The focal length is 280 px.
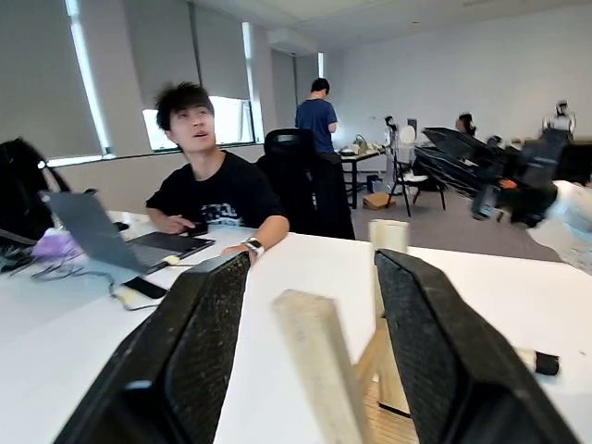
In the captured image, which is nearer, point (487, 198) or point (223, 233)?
point (487, 198)

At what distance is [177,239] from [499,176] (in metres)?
0.94

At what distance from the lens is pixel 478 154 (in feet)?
0.95

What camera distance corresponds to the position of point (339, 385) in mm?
160

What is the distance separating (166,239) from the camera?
974 mm

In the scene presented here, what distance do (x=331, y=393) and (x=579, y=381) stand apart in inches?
16.09

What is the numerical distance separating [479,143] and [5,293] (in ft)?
3.51

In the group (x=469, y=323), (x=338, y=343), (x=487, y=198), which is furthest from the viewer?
(x=487, y=198)

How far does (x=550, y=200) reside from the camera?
29.1 centimetres

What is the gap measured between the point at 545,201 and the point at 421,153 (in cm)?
13.4

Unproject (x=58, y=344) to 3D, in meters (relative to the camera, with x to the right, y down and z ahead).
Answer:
(-0.451, 0.193, 0.513)

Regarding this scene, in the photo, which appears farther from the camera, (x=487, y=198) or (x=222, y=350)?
(x=487, y=198)

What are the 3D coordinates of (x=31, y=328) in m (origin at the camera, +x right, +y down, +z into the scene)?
(-0.553, 0.181, 0.564)

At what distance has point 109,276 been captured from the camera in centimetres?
75.8

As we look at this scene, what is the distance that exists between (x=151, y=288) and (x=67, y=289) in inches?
9.18

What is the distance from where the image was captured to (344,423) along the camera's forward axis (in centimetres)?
17.3

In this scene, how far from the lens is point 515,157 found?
284 mm

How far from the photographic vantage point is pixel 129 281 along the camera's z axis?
71.8 centimetres

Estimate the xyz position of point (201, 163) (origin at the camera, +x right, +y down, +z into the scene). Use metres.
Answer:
(-0.363, -0.270, 0.987)

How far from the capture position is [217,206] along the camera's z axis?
1.05 meters

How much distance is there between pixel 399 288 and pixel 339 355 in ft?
0.30

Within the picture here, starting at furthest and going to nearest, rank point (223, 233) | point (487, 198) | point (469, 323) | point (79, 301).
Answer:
1. point (223, 233)
2. point (79, 301)
3. point (487, 198)
4. point (469, 323)

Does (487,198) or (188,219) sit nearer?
(487,198)
